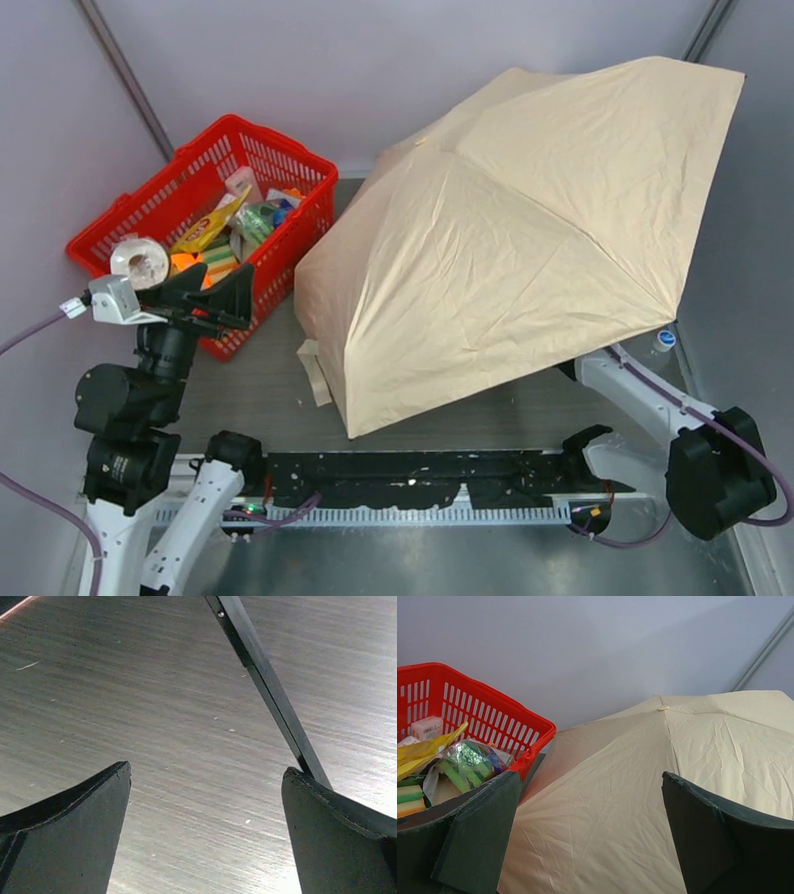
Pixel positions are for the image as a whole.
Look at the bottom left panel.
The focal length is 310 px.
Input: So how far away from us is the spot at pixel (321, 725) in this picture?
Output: around 303 mm
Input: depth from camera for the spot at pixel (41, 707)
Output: around 346 mm
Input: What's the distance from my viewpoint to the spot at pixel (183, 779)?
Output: around 302 mm
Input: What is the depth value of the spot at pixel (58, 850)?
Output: around 83 mm
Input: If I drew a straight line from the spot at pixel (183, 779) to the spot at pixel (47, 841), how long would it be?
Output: around 226 mm
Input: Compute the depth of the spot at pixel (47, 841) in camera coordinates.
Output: around 77 mm
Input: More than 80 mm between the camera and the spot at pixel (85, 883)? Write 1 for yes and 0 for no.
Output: 1
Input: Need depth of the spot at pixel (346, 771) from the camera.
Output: around 287 mm
